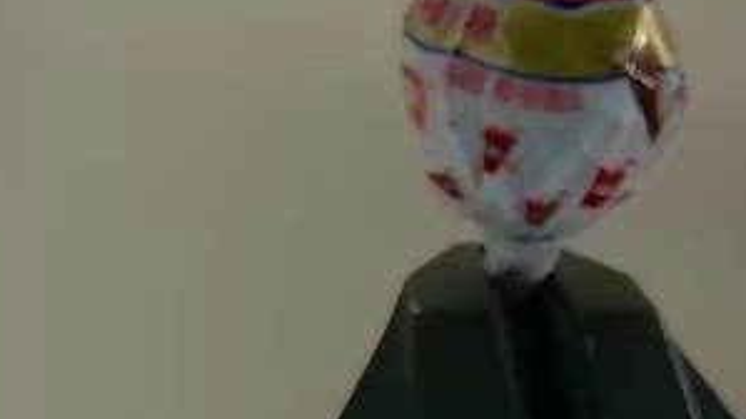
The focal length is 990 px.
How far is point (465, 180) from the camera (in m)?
0.09
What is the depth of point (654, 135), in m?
0.09
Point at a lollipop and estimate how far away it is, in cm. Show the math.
Pixel: (537, 103)
Opposite edges: (428, 166), (652, 0)
Apparent size = sqrt((652 - 428)**2 + (166 - 0)**2) = 279 px
True size ~ 2.5 cm
Distance = focal length * true size / apparent size = 990 * 2.5 / 279 = 8.9 cm
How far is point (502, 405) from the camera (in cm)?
6.9
